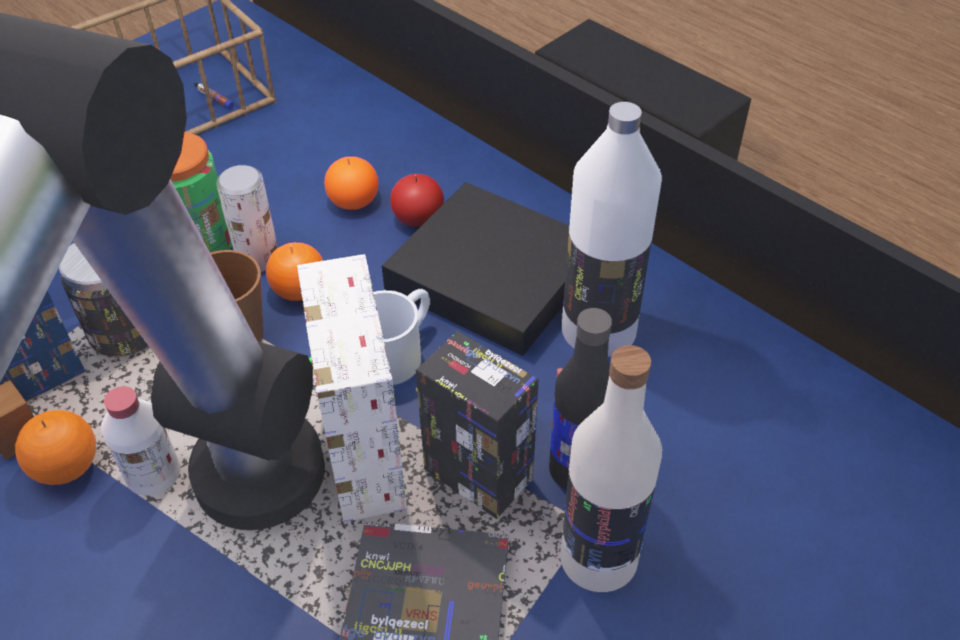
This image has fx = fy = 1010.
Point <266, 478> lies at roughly 99.6 centimeters from the camera.
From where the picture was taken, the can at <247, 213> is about 117.7 centimeters away.
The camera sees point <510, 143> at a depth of 144.5 centimeters.
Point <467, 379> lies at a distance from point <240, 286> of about 37.4 centimeters.
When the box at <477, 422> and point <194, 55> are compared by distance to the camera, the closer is the box at <477, 422>.
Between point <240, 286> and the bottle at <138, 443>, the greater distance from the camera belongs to point <240, 286>.
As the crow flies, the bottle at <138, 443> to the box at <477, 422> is 33.4 centimeters.
